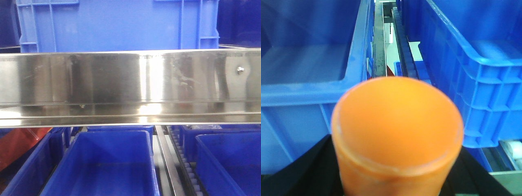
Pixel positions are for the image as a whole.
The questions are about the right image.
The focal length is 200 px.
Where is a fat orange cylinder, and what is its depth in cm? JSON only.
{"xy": [397, 123], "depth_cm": 7.3}
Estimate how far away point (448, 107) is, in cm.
7.9
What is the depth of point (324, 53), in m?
0.590
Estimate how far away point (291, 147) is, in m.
0.254
